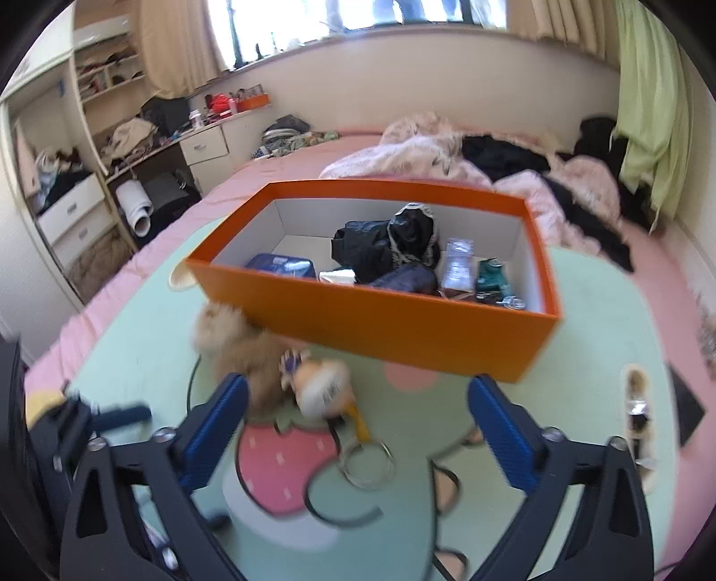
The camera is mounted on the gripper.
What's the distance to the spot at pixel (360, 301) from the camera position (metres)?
0.132
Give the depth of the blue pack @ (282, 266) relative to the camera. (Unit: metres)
0.222
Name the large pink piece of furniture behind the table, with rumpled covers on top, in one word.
Bed
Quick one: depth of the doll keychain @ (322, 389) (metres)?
0.133
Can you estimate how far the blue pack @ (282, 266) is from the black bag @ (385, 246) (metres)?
0.086
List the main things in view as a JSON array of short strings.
["open box", "keychain", "fluffy brown item", "table", "bed", "curtains", "window", "drawers", "clothes", "robot gripper"]
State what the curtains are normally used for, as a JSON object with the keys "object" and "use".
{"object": "curtains", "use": "covering a window to block light and give privacy"}
